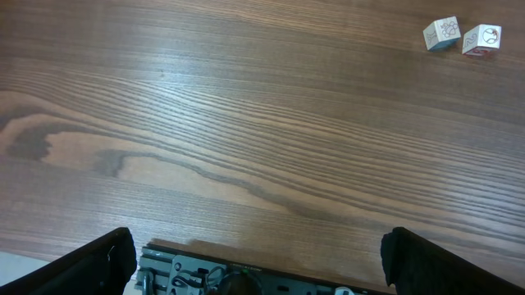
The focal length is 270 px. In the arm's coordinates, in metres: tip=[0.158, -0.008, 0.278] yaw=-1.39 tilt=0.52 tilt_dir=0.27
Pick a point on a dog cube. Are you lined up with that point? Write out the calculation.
Dog cube: pixel (481, 39)
Going straight down, the gripper lands at: (272, 184)
Offset right in the image ≈ 0.279 m
Offset up in the image ≈ 0.198 m
Image right, in the arm's axes = (cos(yaw), sin(yaw)) = (cos(-1.39), sin(-1.39)) = (0.180, -0.984)
Image up, in the arm's axes = (-sin(yaw), cos(yaw)) = (0.984, 0.180)
Move = offset right × image right + offset up × image up = 0.279 × (0.180, -0.984) + 0.198 × (0.984, 0.180) = (0.245, -0.239) m
Goal = tip + move = (0.158, -0.008) + (0.245, -0.239) = (0.403, -0.247) m
Distance to move = √(0.245² + (-0.239)²) = 0.342 m
Lined up (within 0.02 m)? 0.342 ≥ 0.02, so no
